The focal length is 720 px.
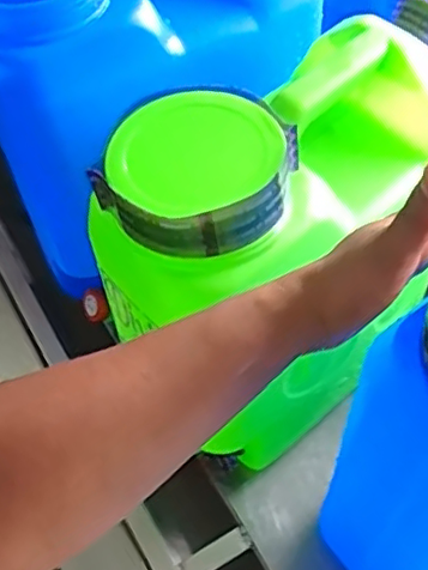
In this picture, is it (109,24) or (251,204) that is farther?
(109,24)

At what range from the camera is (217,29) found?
69.1 centimetres

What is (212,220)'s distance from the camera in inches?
17.63

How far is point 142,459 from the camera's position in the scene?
1.177ft

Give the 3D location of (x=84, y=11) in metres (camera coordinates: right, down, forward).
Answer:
(-0.108, -0.228, 0.611)

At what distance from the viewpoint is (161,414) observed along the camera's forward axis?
0.359 meters

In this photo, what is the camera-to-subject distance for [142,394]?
0.354 metres

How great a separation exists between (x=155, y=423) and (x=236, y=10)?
19.14 inches

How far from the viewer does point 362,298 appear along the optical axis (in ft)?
1.230

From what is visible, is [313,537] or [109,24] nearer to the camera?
[109,24]

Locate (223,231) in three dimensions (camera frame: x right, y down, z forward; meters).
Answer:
(0.006, -0.034, 0.457)

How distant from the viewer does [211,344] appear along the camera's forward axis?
370 millimetres

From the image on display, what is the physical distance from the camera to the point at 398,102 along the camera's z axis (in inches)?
22.59

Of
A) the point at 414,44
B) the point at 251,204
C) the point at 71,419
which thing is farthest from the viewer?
the point at 414,44

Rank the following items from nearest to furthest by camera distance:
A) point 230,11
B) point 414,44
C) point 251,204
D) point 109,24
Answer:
point 251,204 → point 414,44 → point 109,24 → point 230,11

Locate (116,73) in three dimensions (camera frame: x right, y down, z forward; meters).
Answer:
(-0.088, -0.191, 0.659)

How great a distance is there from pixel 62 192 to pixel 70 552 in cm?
47.1

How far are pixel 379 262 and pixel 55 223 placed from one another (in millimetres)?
501

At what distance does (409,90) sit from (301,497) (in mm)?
447

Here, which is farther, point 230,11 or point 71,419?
point 230,11

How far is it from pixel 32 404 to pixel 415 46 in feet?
1.336

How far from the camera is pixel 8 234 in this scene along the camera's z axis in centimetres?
111.5

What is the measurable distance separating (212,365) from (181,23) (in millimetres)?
423
